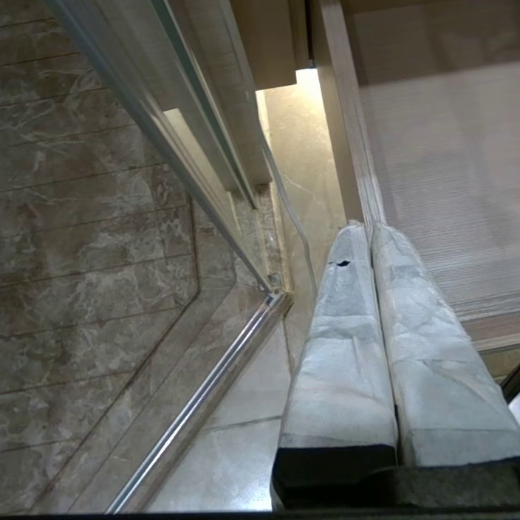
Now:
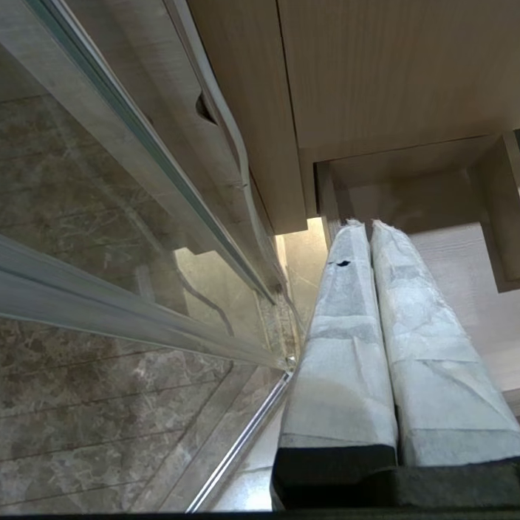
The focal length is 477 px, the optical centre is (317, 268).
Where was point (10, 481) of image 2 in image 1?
out of view
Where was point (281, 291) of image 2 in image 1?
[265, 192]
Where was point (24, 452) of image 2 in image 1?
out of view
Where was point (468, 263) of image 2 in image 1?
out of view
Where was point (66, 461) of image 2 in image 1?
out of view
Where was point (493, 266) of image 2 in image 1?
out of view
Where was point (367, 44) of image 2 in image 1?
out of view
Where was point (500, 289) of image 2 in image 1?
out of view
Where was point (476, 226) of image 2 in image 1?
out of view
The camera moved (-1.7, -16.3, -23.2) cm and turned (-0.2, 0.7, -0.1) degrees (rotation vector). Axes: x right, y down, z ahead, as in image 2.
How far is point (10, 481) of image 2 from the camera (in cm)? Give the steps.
In image 1: out of view, so can't triangulate
Depth by eye: about 89.2 cm
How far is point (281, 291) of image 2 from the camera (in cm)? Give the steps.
In image 1: (265, 192)
Lens distortion: small
Corrected for the turn = (265, 192) rotated by (0.2, -0.7, 0.1) degrees = (259, 190)
Shift in y = 190 - 291 = -101 px
Pixels from centre = 190 - 268 = -78 px
Depth = (focal length * move down - pixels from centre * move ahead) / shift = (477 * (-16.3) - (-78) * (-23.2)) / (-101) = (-7775.1 - 1809.6) / (-101) = -9584.7 / (-101) = 94.9 cm
